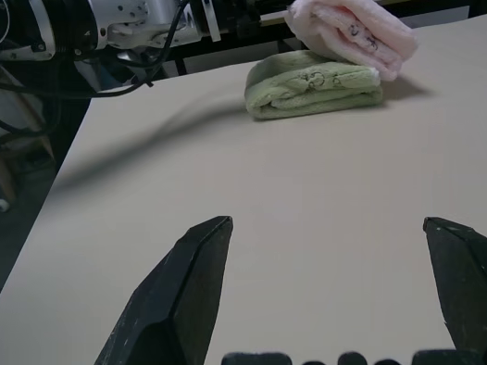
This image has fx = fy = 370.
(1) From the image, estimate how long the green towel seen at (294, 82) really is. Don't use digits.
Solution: seventeen centimetres
